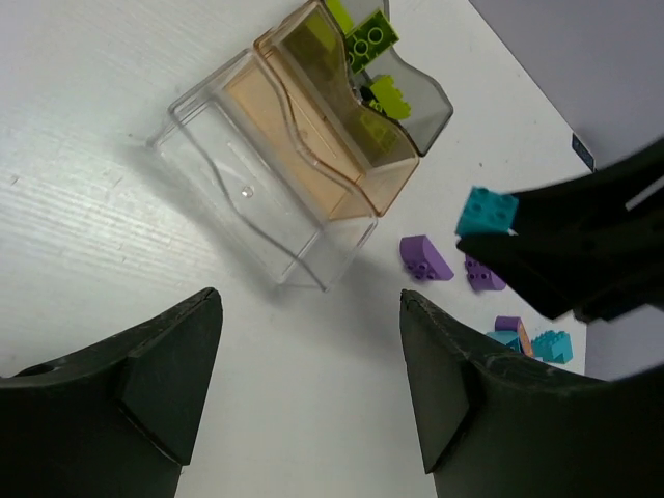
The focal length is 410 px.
- If the gripper stays perfectly still, does the cyan lego near (490, 212) have to move to the right to line up with it? Reply YES or NO.
= NO
- Is the cyan lego near (490, 212) on the right-hand or left-hand side of the lime green lego near (388, 95) in this picture?
= right
- would the purple half-round lego near (425, 264) travel farther from the camera or closer to it on its way to the cyan lego near (490, 212)?
= closer
